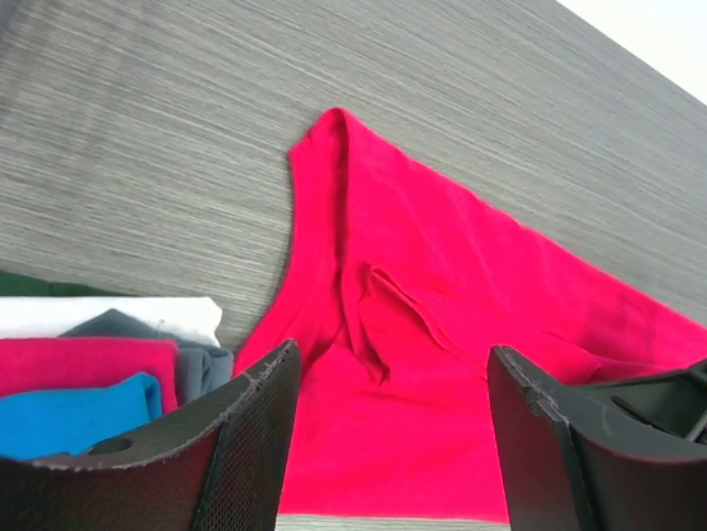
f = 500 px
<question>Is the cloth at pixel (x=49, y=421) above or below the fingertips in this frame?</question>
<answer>Below.</answer>
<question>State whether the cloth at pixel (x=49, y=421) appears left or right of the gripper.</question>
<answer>Left!</answer>
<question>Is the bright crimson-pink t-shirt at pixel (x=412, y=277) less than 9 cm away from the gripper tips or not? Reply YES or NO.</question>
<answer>NO.</answer>
